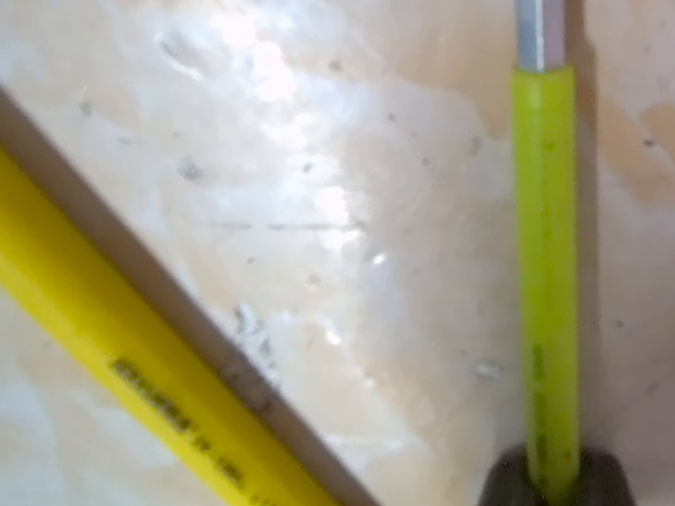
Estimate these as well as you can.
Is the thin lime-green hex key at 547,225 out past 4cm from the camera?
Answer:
Yes.
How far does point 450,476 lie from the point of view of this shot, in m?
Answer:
0.097m.
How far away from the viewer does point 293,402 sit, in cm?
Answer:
9.7cm.
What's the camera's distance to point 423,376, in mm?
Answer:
89mm.
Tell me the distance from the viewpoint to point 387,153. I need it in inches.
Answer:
2.9in.
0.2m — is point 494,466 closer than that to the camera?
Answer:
Yes.
